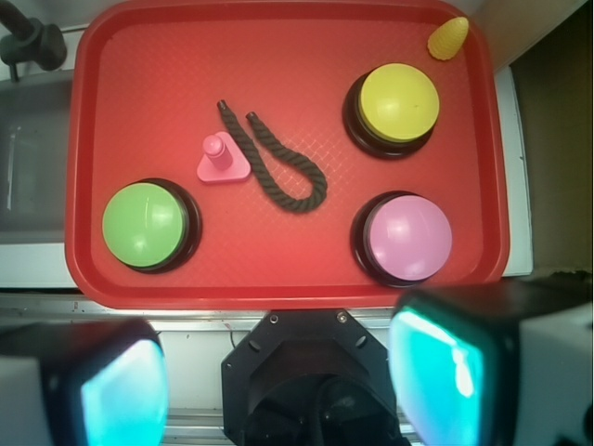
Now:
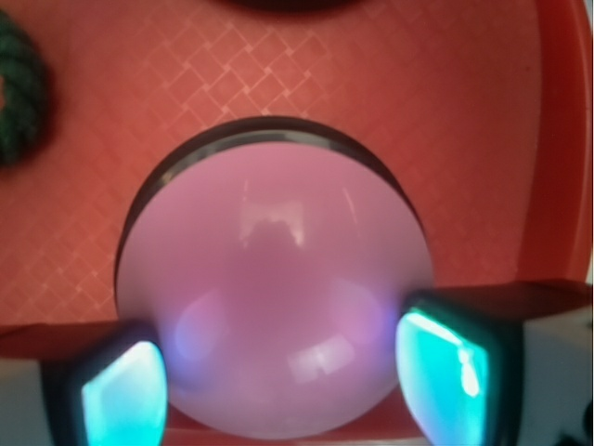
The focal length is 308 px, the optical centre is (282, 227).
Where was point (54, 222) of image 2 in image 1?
[322, 229]
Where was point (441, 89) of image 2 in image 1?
[442, 176]
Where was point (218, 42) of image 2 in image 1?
[372, 170]
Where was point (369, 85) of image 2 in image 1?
[419, 178]
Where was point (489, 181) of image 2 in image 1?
[465, 204]
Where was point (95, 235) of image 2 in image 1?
[336, 232]
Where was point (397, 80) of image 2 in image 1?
[428, 175]
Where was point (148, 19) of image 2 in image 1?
[351, 165]
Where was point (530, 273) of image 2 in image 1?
[488, 234]
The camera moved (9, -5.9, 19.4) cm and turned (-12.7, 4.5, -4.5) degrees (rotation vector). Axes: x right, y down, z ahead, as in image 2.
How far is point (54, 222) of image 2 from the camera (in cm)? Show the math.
Same point in image 1: (322, 229)
Lens distortion: too large to triangulate
Depth by eye ≈ 9.2 cm
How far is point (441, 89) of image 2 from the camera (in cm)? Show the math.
Same point in image 1: (442, 176)
Lens distortion: too large to triangulate
Depth by eye ≈ 9.3 cm
